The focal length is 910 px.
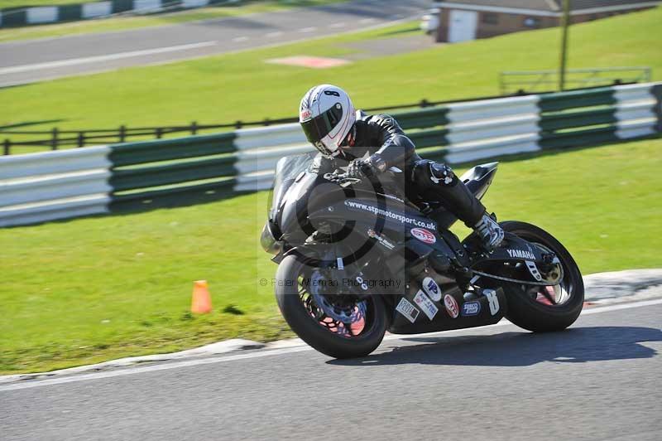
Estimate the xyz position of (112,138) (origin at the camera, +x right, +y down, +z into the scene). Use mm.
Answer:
(-5835, -2181, 24266)

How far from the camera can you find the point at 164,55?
129ft

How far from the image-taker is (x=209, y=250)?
1000 centimetres

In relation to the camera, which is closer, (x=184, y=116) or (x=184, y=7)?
(x=184, y=116)

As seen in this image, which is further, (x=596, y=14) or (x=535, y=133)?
(x=596, y=14)

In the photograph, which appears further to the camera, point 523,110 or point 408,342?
point 523,110

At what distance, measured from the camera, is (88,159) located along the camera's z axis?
39.8 feet

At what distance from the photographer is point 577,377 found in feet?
17.1

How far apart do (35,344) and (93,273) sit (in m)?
2.41

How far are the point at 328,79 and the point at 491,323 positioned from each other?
28434 millimetres

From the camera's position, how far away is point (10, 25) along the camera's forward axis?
42188 millimetres

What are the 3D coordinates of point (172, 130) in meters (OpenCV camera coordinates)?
(-2.87, -1.62, 16.41)

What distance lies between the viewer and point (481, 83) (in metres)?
32.6

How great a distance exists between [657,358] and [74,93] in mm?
28354

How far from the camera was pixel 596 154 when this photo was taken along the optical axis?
14852mm

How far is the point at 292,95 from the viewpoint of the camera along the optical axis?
30969mm

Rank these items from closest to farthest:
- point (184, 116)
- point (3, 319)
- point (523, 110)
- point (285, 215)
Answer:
point (285, 215) → point (3, 319) → point (523, 110) → point (184, 116)

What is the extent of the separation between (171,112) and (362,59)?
1363cm

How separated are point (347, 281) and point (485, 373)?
1.02 meters

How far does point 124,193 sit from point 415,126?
4671 mm

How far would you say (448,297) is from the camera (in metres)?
6.14

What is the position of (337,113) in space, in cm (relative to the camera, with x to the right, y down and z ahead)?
(4, -69, 588)

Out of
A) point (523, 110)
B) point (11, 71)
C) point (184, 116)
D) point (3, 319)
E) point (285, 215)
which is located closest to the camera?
point (285, 215)
